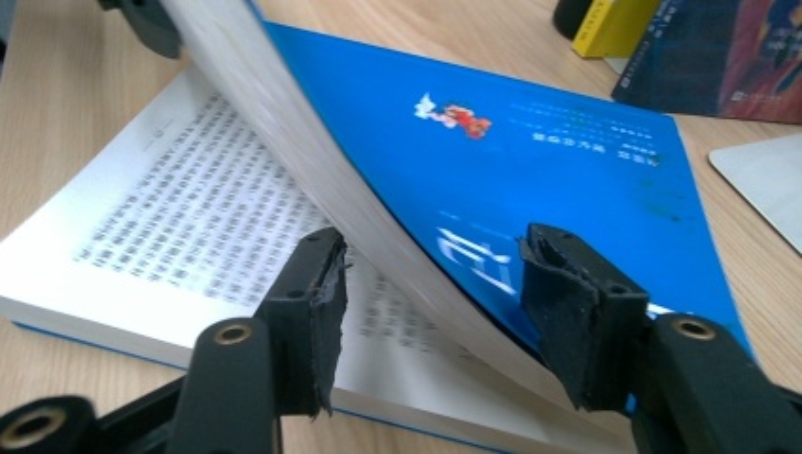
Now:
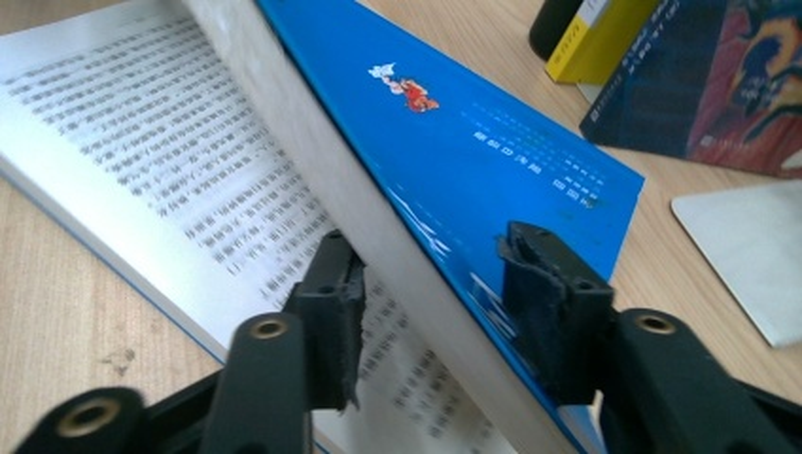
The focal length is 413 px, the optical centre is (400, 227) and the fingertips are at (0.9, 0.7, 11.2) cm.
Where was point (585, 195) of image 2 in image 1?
[647, 155]
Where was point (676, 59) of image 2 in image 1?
[701, 19]
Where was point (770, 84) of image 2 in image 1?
[796, 33]
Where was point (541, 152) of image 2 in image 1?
[591, 129]
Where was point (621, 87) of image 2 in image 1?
[649, 52]
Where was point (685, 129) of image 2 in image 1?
[715, 86]
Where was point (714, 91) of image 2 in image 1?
[740, 47]
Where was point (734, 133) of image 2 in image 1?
[765, 85]
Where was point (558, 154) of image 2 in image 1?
[604, 124]
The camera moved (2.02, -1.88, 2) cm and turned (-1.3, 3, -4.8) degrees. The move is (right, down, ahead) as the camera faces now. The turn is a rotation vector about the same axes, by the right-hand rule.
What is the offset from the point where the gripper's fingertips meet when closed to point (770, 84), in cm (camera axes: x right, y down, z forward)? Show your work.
In image 1: (796, 33)
Lens distortion: small
With the camera's turn undone = (796, 33) rotated by (1.3, -3, 4.8) degrees = (774, 63)
Parallax in y = 63 - 84 = -21 px
Pixels from centre = 63 - 227 = -164 px
Depth = (focal length * move down - pixels from centre * move ahead) / parallax = (413 * (-1.88) - (-164) * 2) / (-21) = (-776.44 - (-328)) / (-21) = -448.44 / (-21) = 21.4 cm
Right of the camera: about 19.4 cm
Down from the camera: about -7.4 cm
Offset = (right, down, depth) - fingertips = (19.4, -7.4, 21.4) - (0.9, 0.7, 11.2) = (18.5, -8.1, 10.2) cm
Would the fingertips close on that exact spot? no
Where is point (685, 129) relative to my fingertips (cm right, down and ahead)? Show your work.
In image 1: (715, 86)
Lens distortion: small
With the camera's turn undone = (715, 86) rotated by (1.3, -3, 4.8) degrees = (695, 106)
Parallax in y = 106 - 129 = -23 px
Pixels from centre = 106 - 227 = -121 px
Depth = (focal length * move down - pixels from centre * move ahead) / parallax = (413 * (-1.88) - (-121) * 2) / (-23) = (-776.44 - (-242)) / (-23) = -534.44 / (-23) = 23.2 cm
Right of the camera: about 16.2 cm
Down from the camera: about -5.5 cm
Offset = (right, down, depth) - fingertips = (16.2, -5.5, 23.2) - (0.9, 0.7, 11.2) = (15.3, -6.2, 12.0) cm
Would the fingertips close on that exact spot? no
